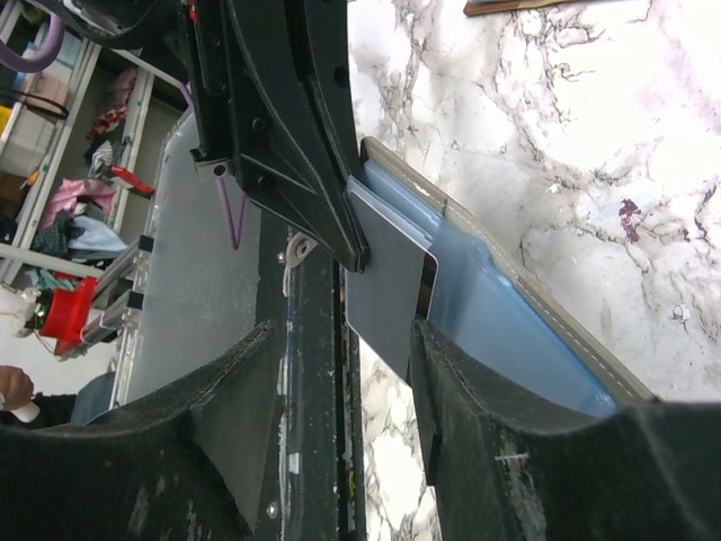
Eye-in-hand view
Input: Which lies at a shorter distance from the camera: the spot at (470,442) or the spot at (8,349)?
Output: The nearer one is the spot at (470,442).
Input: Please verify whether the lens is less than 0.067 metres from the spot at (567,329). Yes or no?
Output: No.
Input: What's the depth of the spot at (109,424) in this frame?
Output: That's 0.068 metres.
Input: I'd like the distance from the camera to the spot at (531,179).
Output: I'd estimate 0.282 metres.
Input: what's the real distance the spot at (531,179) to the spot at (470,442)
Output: Roughly 0.245 metres in a straight line.
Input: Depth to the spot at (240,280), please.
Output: Around 0.532 metres.
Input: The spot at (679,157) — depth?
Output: 0.222 metres.
